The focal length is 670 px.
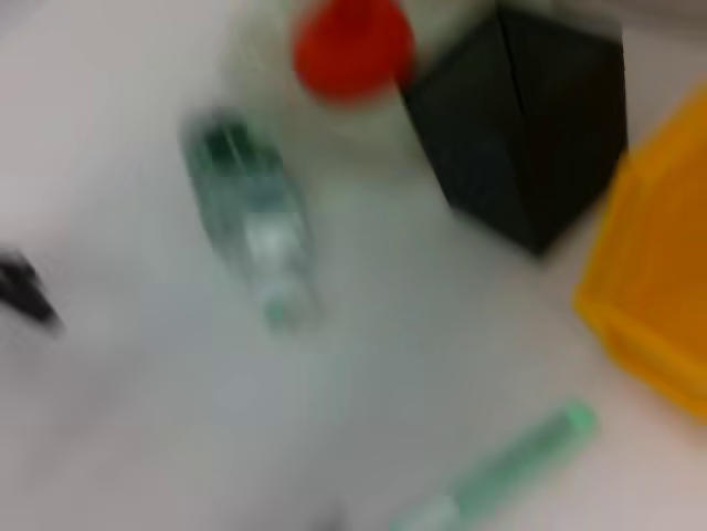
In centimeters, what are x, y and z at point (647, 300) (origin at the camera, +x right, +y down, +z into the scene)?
(13.3, 1.5, 31.1)

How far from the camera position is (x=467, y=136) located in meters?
0.306

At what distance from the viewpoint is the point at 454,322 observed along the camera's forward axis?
1.153ft

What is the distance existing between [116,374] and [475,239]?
229 millimetres

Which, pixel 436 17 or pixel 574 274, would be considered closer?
pixel 574 274

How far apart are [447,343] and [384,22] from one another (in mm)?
220

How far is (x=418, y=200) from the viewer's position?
404mm

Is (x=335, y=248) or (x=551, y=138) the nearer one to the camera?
(x=551, y=138)

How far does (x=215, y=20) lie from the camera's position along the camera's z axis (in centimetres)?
59.1

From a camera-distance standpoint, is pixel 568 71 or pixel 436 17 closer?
pixel 568 71

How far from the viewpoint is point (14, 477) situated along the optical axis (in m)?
0.391

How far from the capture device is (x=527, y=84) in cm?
30.8

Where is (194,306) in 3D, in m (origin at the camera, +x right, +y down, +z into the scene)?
(-0.103, 0.025, 0.415)

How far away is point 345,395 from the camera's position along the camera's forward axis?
350mm

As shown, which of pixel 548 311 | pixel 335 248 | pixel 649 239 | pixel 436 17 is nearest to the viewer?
pixel 649 239

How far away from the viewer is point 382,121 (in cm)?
44.7

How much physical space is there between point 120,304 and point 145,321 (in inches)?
1.06

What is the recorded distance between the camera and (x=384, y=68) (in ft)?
1.465

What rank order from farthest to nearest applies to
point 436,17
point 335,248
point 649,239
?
point 436,17
point 335,248
point 649,239

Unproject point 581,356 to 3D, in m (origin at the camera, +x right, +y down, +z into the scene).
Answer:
(0.105, 0.043, 0.319)

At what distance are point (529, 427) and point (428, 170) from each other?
173 mm

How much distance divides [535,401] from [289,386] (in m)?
0.129

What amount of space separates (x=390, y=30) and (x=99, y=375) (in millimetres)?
286
